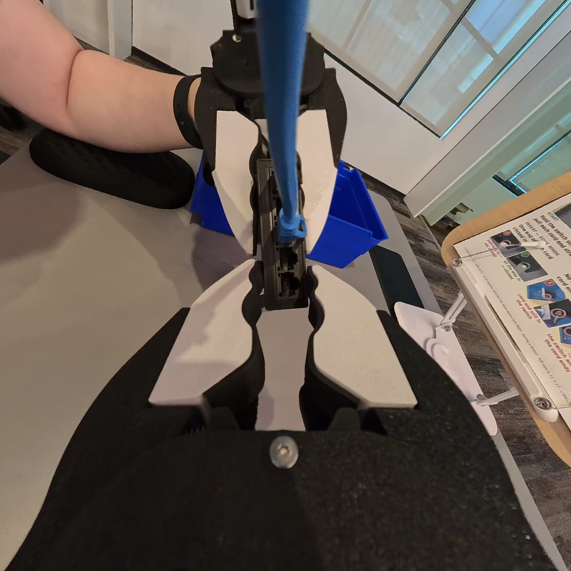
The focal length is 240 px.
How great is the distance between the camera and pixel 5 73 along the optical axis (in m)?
0.24

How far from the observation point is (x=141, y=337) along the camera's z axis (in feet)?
0.78

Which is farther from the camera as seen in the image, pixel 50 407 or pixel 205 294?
pixel 50 407

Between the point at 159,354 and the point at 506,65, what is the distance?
3794 millimetres

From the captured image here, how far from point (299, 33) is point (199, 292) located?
11.15 inches

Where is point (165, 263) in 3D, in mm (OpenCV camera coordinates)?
(-148, -28, 296)

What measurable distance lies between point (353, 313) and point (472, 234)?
39.9 centimetres

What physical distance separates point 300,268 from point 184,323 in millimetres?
67

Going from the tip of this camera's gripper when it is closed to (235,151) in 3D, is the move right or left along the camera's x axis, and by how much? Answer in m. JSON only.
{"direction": "left", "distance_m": 0.030}

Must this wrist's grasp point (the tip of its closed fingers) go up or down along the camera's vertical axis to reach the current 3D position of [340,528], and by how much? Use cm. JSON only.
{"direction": "down", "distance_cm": 5.0}

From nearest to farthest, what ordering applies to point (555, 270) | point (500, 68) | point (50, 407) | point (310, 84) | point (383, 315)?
point (383, 315) < point (310, 84) < point (50, 407) < point (555, 270) < point (500, 68)

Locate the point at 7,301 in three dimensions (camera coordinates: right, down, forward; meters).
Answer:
(-0.239, 0.013, 0.206)

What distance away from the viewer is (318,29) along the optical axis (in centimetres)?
208.3

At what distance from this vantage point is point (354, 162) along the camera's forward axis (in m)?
2.95

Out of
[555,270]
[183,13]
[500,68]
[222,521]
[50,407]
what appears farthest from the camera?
[500,68]

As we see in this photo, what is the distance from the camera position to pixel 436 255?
2792mm

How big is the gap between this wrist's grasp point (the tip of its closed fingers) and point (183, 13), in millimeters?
2877

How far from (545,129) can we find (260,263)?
383.5 centimetres

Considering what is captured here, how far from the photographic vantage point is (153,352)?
2.91 inches

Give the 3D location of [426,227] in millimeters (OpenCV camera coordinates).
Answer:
(1893, -778, 3207)

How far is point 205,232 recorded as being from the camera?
1.158ft

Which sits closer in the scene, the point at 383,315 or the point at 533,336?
the point at 383,315

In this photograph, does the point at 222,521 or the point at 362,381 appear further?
the point at 362,381

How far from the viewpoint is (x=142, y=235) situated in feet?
0.99

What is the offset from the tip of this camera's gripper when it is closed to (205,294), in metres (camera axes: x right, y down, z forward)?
(-0.033, 0.014, -0.043)

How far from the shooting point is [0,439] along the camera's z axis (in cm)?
16.4

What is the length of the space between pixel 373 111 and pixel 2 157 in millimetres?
3044
